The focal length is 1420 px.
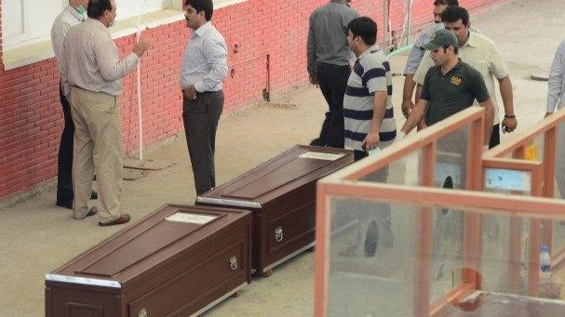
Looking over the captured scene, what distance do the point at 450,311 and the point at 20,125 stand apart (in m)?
6.32

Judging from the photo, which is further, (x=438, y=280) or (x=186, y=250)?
(x=186, y=250)

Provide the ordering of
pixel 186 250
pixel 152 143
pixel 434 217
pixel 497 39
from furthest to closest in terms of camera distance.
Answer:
1. pixel 497 39
2. pixel 152 143
3. pixel 186 250
4. pixel 434 217

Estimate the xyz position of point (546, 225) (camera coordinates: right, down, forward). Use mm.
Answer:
(1236, 313, 6634)

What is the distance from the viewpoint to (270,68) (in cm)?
1745

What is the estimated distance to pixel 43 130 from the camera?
13046 mm

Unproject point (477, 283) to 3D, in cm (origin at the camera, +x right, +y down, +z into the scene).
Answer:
(100, 64, 723)

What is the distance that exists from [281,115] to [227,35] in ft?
4.01

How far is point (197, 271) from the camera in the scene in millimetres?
9621

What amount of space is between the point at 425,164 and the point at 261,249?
3.47 meters

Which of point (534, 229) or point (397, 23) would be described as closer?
point (534, 229)

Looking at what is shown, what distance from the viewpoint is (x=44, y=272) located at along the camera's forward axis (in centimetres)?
1089

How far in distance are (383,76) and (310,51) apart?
2.85 metres

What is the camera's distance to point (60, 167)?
12.5m

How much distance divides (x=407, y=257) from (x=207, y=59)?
5552mm

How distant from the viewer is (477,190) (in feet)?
25.8

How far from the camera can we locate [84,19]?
12.3m

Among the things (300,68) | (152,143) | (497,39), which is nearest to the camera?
(152,143)

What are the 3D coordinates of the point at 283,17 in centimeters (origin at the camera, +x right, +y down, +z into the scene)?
(1, -176, 1763)

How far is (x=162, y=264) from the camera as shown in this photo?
9.12 meters

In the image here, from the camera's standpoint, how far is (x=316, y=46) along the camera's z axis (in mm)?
13753

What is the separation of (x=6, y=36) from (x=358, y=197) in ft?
23.9
